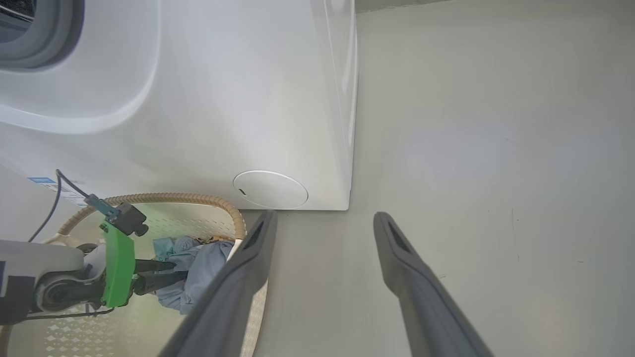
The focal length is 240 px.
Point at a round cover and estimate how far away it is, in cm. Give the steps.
Position in the image: (270, 190)
Opposite edges: (233, 182), (307, 199)
Span in pixels = √((307 − 233)² + (199 − 182)²) = 76 px
Actual span ≈ 10.3 cm
Depth = focal length × actual span / span in pixels = 240 × 10.3 / 76 = 32.5 cm
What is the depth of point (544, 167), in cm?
35.8
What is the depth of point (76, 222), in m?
0.308
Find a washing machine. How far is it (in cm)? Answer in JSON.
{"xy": [223, 99], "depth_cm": 21.1}
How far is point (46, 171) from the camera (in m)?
0.366
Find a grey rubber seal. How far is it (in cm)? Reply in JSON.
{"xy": [55, 34], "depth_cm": 19.0}
